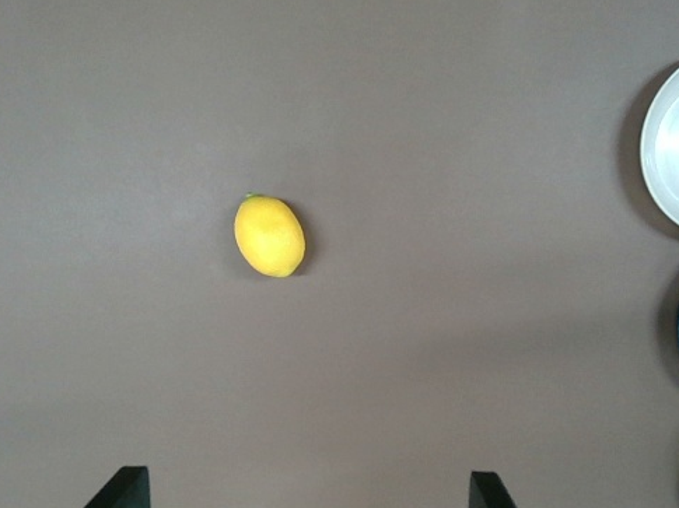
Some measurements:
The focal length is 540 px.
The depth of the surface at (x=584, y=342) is 59.6 cm.
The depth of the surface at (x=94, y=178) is 58.7 cm.
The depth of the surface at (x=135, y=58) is 57.9 cm.
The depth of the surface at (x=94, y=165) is 58.6 cm.
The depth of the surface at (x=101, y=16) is 57.6 cm.
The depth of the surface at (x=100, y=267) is 59.3 cm.
